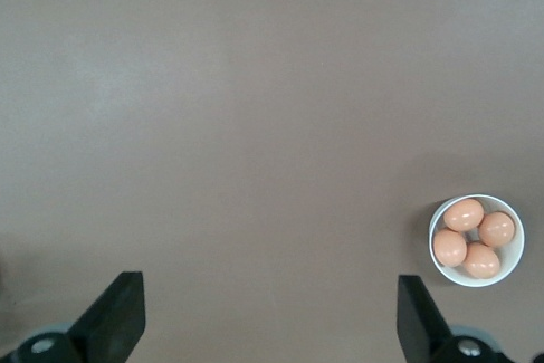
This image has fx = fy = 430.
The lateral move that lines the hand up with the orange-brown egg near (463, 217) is twenty-one centimetres right.
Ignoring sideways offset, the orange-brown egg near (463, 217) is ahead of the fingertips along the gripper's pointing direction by thirty-six centimetres.
